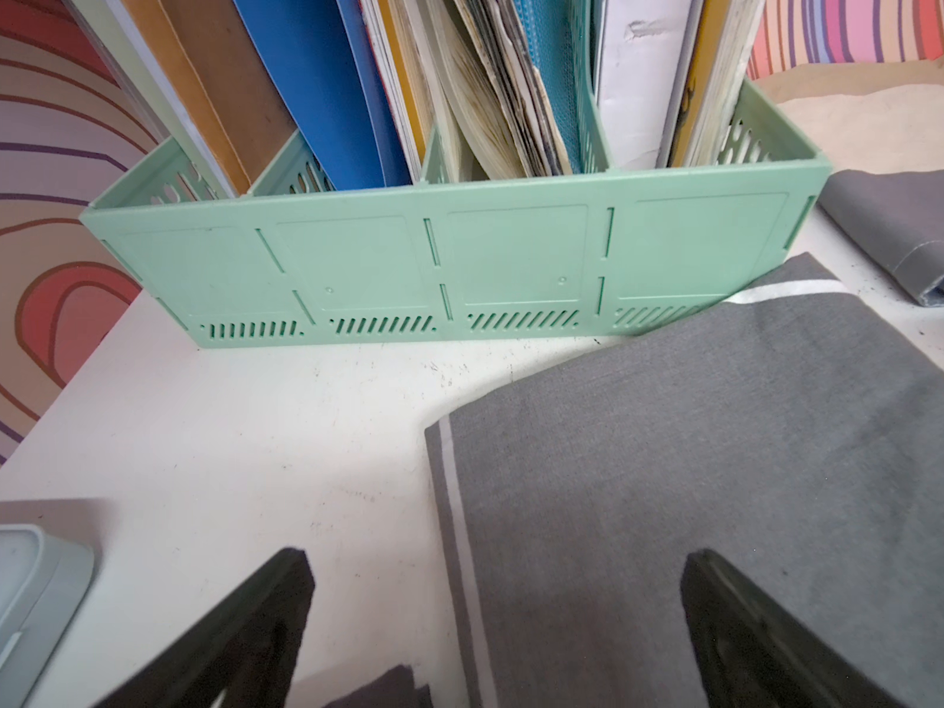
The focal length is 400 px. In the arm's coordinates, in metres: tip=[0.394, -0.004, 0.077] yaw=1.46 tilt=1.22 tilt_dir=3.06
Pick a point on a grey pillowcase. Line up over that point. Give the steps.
Grey pillowcase: at (723, 461)
Going straight down, the gripper lands at: (506, 618)
Offset right in the image ≈ 0.087 m
Offset up in the image ≈ 0.047 m
Image right, in the arm's axes = (cos(yaw), sin(yaw)) = (cos(1.46), sin(1.46)) = (0.111, 0.994)
Image up, in the arm's axes = (-sin(yaw), cos(yaw)) = (-0.994, 0.111)
Move = offset right · image right + offset up · image up = 0.087 · (0.111, 0.994) + 0.047 · (-0.994, 0.111) = (-0.037, 0.092) m
Target = tip + move = (0.394, -0.004) + (-0.037, 0.092) = (0.357, 0.088) m
Distance to move = √((-0.037)² + 0.092²) = 0.099 m
Lined up before the move (within 0.02 m)? 0.099 ≥ 0.02, so no
